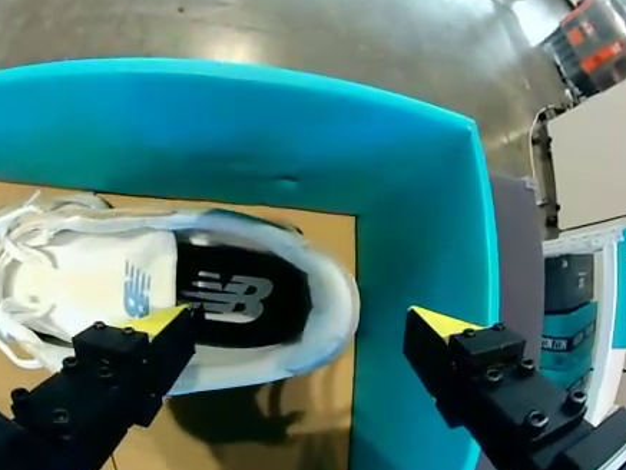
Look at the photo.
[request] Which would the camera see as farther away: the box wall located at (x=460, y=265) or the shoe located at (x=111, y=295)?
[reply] box wall
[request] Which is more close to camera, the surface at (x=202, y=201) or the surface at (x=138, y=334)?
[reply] surface at (x=138, y=334)
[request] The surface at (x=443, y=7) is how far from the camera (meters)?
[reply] 1.636
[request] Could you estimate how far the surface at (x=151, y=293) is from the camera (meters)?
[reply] 0.116
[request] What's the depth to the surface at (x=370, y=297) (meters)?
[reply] 0.222
